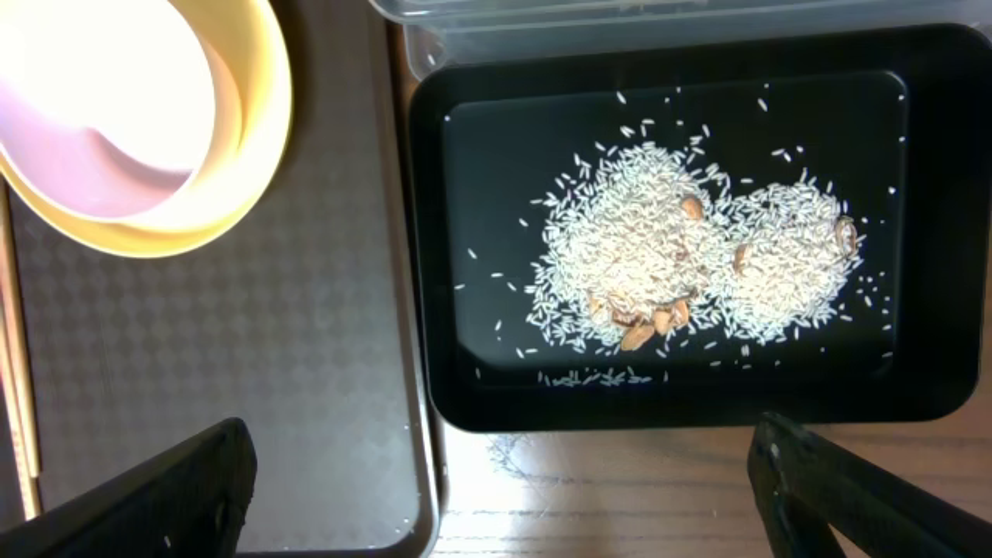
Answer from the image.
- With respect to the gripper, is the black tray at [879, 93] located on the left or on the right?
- Right
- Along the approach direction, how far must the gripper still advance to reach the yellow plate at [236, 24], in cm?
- 23.7 centimeters
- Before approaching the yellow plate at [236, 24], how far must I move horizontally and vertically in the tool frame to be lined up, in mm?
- 143 millimeters left, then 84 millimeters up
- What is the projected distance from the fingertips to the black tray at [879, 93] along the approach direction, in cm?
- 21.0 centimeters
